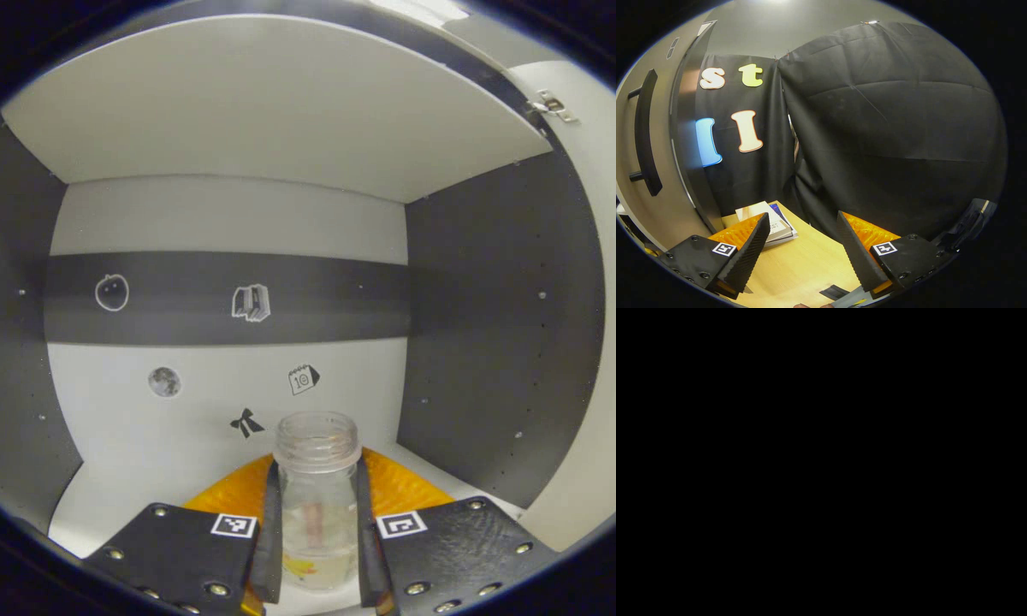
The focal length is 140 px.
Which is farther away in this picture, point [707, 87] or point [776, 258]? Point [707, 87]
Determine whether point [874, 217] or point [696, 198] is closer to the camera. Point [696, 198]
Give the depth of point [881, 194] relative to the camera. 59.1 centimeters
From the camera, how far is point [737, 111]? 71.8 centimeters
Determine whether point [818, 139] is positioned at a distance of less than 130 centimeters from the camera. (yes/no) Yes
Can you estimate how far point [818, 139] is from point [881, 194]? 49.4 centimeters
